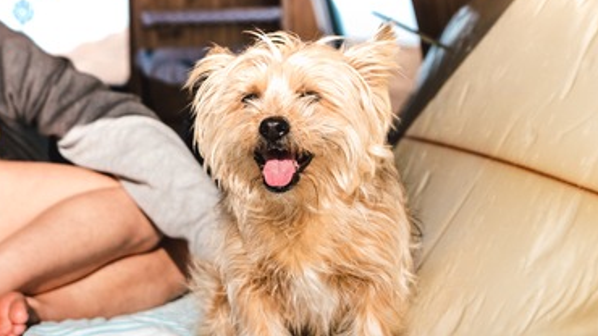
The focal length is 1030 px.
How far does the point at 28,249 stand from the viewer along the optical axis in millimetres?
2716

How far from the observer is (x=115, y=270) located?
2.98 meters

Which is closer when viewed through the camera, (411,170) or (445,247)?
(445,247)

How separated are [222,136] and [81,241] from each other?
799 mm

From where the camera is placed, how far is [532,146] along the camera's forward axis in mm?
2272

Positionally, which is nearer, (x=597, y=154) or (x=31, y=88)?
(x=597, y=154)

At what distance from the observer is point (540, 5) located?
2.60 metres

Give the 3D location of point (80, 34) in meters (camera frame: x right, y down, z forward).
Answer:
(-1.29, -0.79, 5.99)

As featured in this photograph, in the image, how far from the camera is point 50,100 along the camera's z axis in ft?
11.1

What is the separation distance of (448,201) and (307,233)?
477 millimetres

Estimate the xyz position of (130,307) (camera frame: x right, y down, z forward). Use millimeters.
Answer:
(-487, 404, 2957)

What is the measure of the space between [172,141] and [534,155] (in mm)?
1239

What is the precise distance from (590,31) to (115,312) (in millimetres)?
1488

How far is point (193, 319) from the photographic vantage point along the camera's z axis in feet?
9.17

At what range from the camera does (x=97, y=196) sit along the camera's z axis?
2924mm

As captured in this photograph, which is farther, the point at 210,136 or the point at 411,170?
the point at 411,170

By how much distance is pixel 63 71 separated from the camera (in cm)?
347

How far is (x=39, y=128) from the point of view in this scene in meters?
3.41

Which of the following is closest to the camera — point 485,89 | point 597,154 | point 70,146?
point 597,154

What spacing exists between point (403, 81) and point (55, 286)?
258 cm

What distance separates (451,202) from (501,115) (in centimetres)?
24

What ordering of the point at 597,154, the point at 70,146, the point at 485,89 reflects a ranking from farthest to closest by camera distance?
1. the point at 70,146
2. the point at 485,89
3. the point at 597,154

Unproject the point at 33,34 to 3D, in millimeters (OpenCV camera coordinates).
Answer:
(-1557, -784, 5927)
